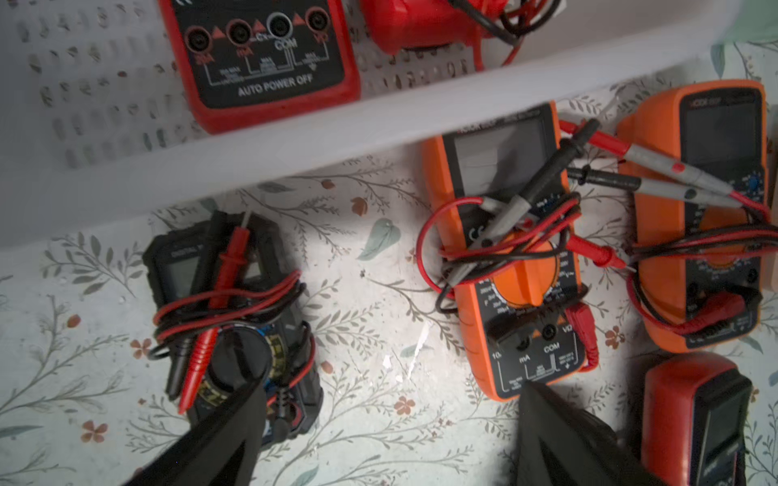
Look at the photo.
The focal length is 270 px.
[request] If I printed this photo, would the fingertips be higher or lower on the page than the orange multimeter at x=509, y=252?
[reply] lower
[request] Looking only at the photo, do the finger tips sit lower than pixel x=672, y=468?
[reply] no
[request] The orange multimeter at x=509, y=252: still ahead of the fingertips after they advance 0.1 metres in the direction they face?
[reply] no
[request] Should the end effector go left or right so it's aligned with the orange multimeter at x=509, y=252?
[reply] right
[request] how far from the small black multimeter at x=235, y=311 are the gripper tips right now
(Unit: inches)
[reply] 3.4
